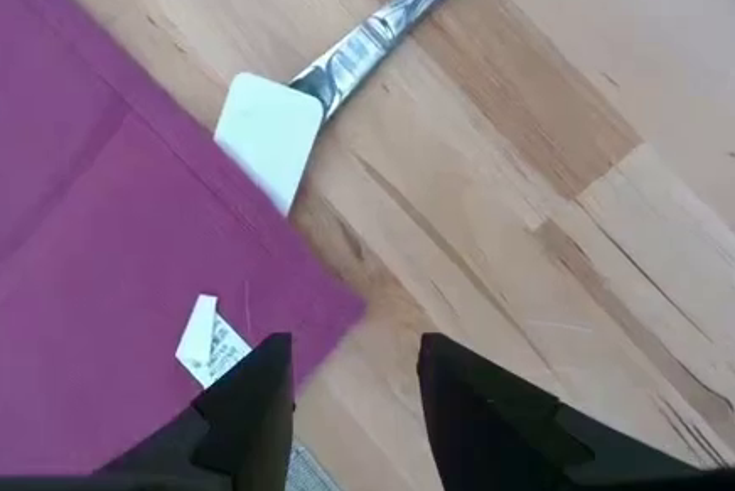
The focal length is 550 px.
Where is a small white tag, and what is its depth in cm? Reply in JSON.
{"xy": [208, 331], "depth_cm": 20.4}
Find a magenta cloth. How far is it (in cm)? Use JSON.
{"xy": [17, 211], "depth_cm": 21.6}
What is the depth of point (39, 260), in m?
0.216
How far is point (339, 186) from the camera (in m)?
0.193
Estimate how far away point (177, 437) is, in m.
0.064
